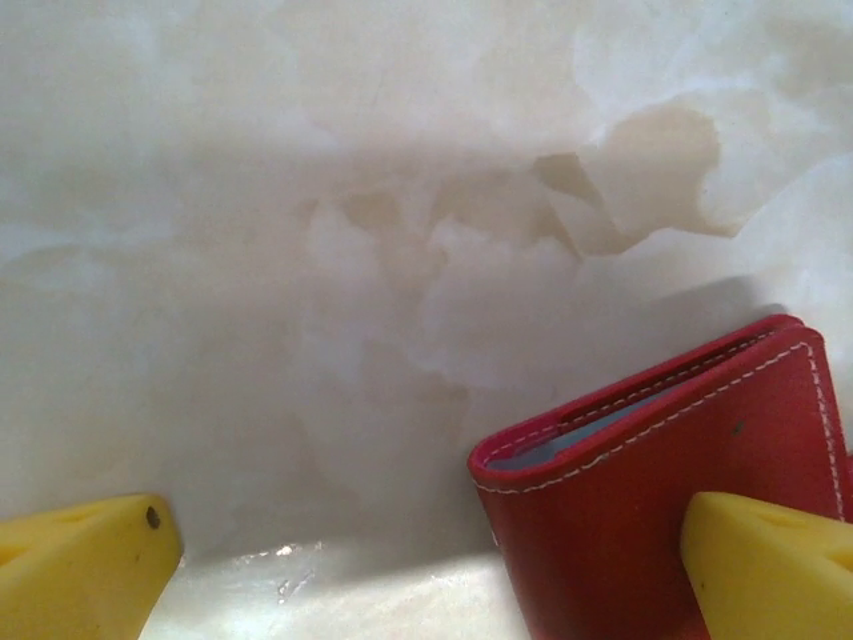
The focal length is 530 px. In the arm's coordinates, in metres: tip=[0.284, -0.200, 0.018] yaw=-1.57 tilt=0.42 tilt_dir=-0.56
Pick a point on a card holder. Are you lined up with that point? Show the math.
Card holder: at (667, 480)
Spot straight below the gripper: (413, 498)
Gap right in the image ≈ 0.041 m
Gap up in the image ≈ 0.008 m
Image right, in the arm's axes = (cos(yaw), sin(yaw)) = (cos(-1.57), sin(-1.57)) = (0.001, -1.000)
Image up, in the arm's axes = (-sin(yaw), cos(yaw)) = (1.000, 0.001)
Move = gap right · image right + gap up · image up = 0.041 · (0.001, -1.000) + 0.008 · (1.000, 0.001) = (0.008, -0.041) m
Goal = tip + move = (0.284, -0.200) + (0.008, -0.041) = (0.292, -0.241) m
Distance to move = √(0.008² + (-0.041)²) = 0.042 m
Lined up (within 0.02 m)? 0.042 ≥ 0.02, so no
